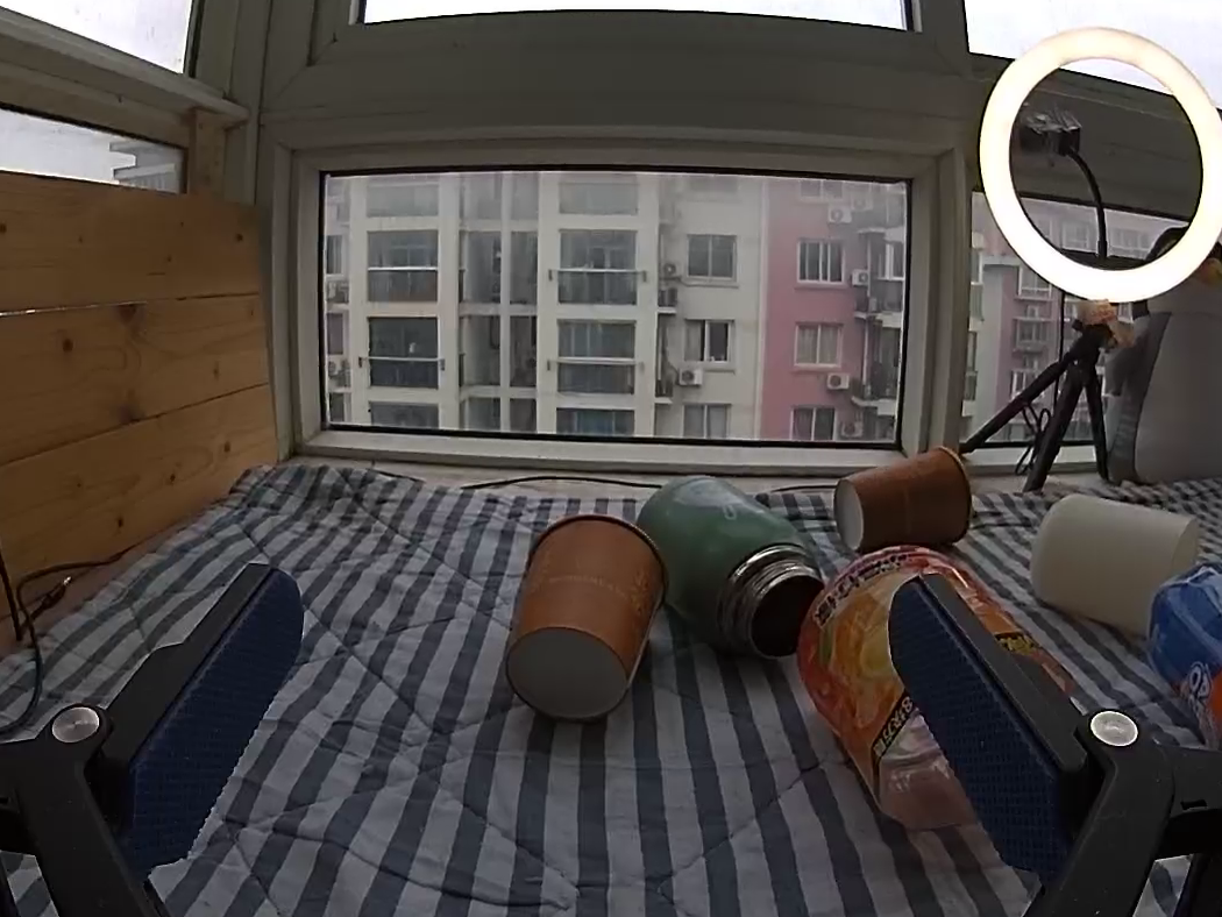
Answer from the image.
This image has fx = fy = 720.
the brown paper cup at pixel (590,597) est. width (m): 0.059
sensor-to-brown paper cup at pixel (590,597) distance (m): 0.298
